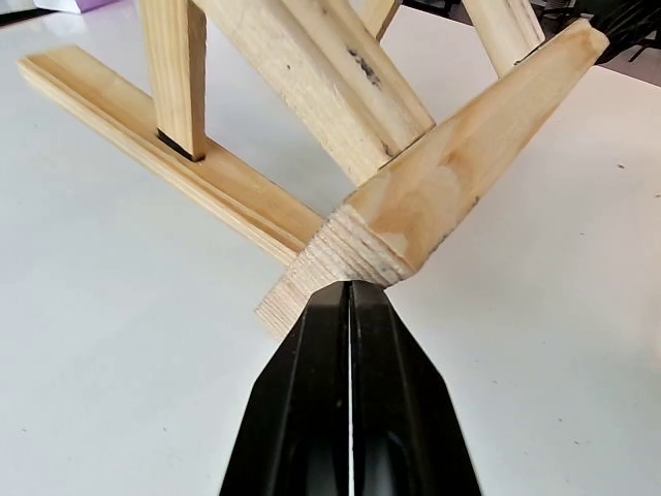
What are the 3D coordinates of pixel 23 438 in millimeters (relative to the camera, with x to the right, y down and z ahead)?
(-145, 77, 139)

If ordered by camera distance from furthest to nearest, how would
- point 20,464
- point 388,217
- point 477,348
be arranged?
point 477,348 → point 20,464 → point 388,217

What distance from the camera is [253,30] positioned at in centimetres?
9.5

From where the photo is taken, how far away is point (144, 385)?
157 millimetres

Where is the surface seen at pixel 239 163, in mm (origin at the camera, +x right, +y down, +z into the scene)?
(-56, -57, 171)

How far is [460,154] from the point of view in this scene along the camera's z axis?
10.0 centimetres

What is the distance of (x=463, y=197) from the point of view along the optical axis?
99 millimetres

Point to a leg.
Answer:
(125, 118)

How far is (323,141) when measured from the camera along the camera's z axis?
100mm

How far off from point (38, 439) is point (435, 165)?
20.3cm

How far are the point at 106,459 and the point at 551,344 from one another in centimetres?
24.6

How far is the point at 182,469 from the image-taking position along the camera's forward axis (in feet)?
0.452

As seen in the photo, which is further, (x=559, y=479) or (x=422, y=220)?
(x=559, y=479)

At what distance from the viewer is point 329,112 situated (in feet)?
0.319

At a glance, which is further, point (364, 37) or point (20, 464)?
point (20, 464)

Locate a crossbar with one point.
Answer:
(176, 73)

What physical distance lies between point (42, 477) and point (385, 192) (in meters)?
0.184

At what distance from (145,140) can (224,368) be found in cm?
12.6

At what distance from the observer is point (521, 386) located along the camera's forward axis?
18.0cm
